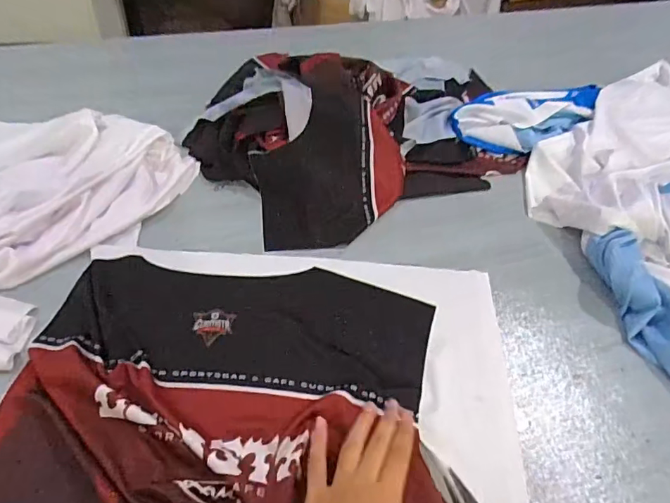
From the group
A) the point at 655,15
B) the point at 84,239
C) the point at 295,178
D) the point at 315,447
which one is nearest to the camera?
the point at 315,447

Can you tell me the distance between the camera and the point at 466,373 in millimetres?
471

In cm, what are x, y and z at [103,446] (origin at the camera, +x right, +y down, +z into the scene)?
(-18.9, 15.9, 39.6)

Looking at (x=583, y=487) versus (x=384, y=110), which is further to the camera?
(x=384, y=110)

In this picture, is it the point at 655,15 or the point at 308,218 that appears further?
the point at 655,15

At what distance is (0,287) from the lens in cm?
50.1

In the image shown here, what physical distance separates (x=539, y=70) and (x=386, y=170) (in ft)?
4.043

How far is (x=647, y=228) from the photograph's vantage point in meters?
0.572

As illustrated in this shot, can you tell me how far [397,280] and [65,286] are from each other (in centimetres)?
35.8

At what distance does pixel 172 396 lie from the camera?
0.434 metres

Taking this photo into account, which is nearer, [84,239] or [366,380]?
[366,380]

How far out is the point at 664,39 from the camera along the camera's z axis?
1356 mm

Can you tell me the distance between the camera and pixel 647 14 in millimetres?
1366

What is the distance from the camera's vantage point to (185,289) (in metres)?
0.522

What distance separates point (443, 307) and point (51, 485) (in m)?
0.390

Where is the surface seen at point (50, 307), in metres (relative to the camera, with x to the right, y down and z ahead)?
(-0.288, 0.057, 0.493)

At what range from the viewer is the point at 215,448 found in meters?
0.401

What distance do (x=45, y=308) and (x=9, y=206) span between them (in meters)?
0.143

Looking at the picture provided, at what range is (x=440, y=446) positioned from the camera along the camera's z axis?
16.59 inches

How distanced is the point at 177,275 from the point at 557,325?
1.374 feet

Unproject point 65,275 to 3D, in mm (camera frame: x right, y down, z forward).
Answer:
(-289, 25, 522)

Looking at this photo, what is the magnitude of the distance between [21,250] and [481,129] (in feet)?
2.104

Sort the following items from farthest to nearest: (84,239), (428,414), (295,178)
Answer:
1. (295,178)
2. (84,239)
3. (428,414)
